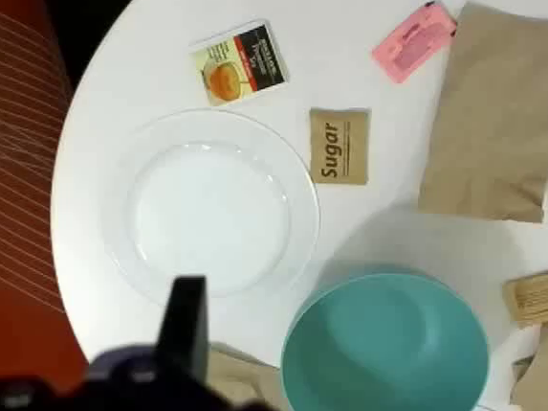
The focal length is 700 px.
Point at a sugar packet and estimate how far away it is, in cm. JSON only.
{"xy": [339, 147], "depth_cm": 57.2}
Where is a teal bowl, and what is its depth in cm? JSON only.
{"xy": [386, 365], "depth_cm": 63.4}
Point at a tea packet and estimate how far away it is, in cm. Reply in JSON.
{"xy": [240, 64], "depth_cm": 55.4}
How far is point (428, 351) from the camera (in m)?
0.620
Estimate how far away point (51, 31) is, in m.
0.880
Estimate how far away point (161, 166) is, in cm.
58.2
